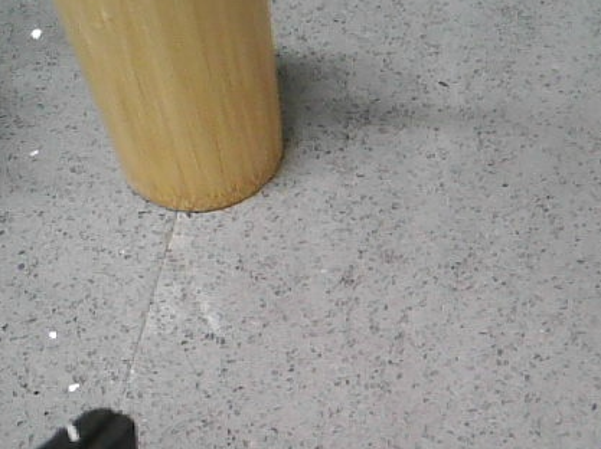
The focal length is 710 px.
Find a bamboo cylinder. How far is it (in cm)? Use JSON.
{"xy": [163, 10], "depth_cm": 24.4}
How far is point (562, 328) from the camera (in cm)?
30.0
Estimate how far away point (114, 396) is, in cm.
28.5
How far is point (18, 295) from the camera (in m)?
0.312
